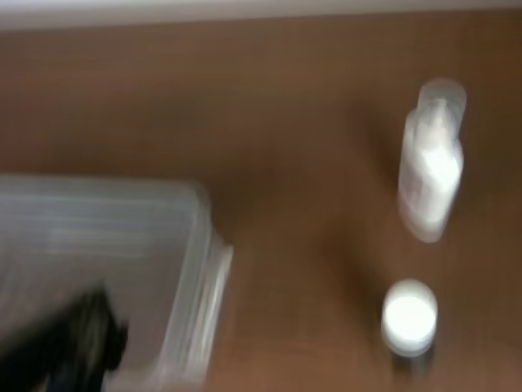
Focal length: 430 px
In the frame, the white cap @ (407, 325) relative to the container @ (15, 240) is on the right.
Pushing the white cap @ (407, 325) to the container @ (15, 240) moves it, in depth from the camera, farther
